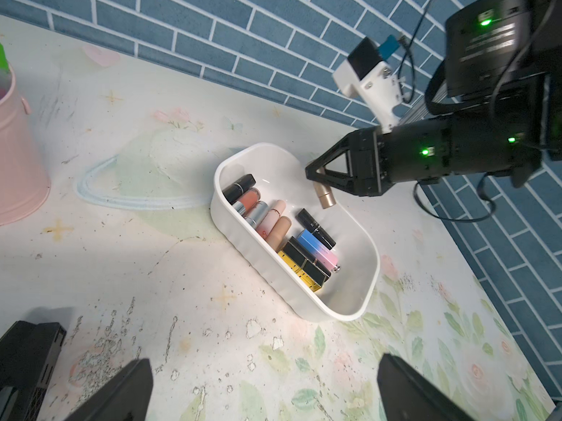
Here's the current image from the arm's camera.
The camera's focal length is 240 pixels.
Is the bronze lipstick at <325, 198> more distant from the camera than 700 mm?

nope

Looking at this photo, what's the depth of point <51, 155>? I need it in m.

I'd estimate 0.269 m.

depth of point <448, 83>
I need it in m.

Point <448, 83> sits about 0.212 m away.

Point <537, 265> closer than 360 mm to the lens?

nope

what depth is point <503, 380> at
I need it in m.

Its depth is about 0.479 m.

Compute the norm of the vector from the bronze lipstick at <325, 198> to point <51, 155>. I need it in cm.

Somewhere around 33.4 cm.

